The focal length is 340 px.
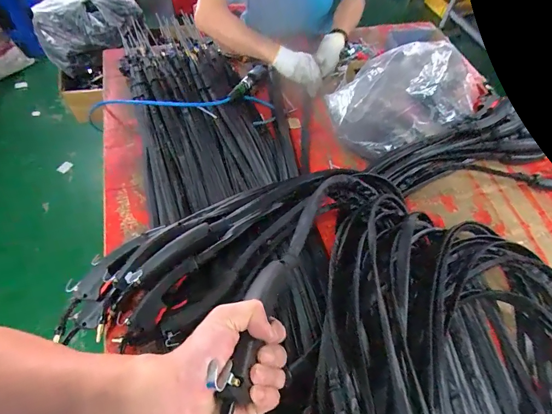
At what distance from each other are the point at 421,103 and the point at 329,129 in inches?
9.65

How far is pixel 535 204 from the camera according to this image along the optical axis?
89.6 centimetres

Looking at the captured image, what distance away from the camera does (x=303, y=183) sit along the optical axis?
29.02 inches

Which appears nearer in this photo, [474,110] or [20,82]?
[474,110]

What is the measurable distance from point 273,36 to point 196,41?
37.8 centimetres

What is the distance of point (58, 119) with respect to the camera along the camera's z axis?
1.97 metres

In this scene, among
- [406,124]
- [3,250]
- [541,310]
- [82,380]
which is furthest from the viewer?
[3,250]

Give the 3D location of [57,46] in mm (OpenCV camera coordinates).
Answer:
(-762, -560, 1184)

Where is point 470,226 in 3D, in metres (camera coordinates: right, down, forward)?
(0.433, 0.044, 0.753)

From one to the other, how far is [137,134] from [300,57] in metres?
0.50

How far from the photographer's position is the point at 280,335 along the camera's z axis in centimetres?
33.7

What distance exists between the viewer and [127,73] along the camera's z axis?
0.99 meters

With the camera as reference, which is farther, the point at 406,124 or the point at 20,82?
the point at 20,82

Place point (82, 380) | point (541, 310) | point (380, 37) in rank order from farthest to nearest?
point (380, 37)
point (541, 310)
point (82, 380)

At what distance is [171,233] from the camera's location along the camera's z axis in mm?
659

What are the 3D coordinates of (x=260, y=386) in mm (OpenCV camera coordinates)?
(-13, 158, 297)

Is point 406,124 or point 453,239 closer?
point 453,239

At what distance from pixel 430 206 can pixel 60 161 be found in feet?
6.19

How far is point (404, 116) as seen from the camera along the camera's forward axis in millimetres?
895

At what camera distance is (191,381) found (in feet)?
0.91

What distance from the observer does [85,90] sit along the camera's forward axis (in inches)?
48.21

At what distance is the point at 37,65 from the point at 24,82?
0.14m

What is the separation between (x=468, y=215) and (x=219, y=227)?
627 mm
